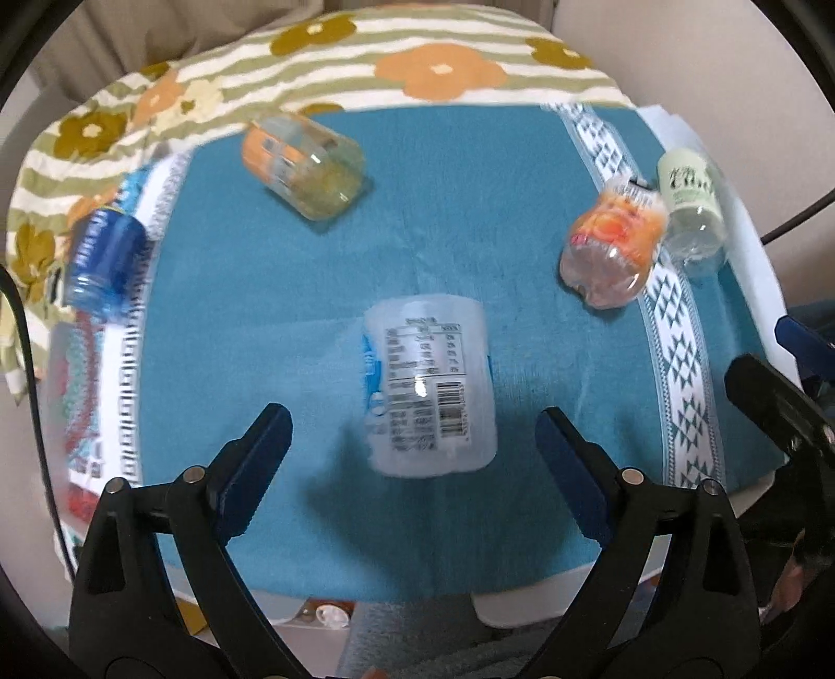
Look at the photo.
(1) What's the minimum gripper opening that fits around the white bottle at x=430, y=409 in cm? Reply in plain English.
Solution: A gripper closing on the white bottle at x=430, y=409 needs an opening of about 5.4 cm.
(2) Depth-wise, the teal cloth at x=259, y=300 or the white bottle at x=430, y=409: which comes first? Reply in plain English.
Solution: Between the teal cloth at x=259, y=300 and the white bottle at x=430, y=409, the one that comes first in depth is the white bottle.
